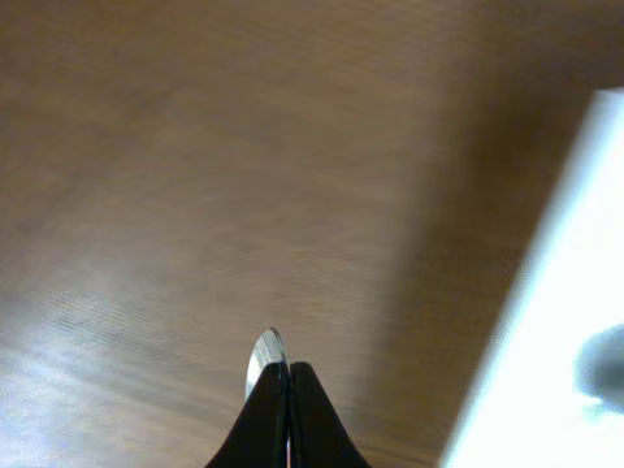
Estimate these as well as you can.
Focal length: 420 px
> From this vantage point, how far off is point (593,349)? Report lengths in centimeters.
19.4
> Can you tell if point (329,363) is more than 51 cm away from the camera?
Nope
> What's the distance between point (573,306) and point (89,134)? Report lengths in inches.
9.1
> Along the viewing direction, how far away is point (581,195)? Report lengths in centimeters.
17.8
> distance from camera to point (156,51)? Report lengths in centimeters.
17.6
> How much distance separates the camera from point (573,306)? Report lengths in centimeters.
19.0
